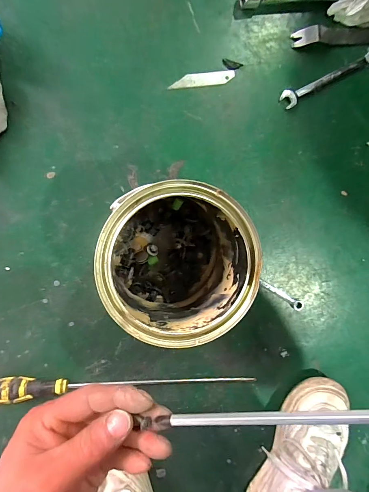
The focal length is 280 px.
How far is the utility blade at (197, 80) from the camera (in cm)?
40.1
